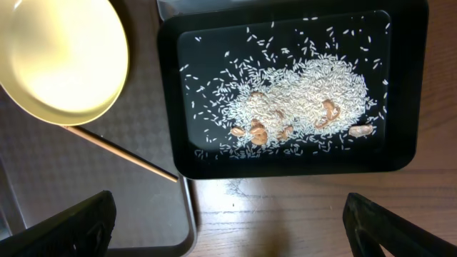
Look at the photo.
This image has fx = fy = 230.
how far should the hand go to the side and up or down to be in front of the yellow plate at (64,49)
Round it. left by 21 centimeters; up by 4 centimeters
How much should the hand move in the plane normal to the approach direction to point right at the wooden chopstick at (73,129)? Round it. left by 22 centimeters; down by 7 centimeters
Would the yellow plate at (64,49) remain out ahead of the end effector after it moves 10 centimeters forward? yes
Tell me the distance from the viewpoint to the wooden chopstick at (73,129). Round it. 32 centimeters
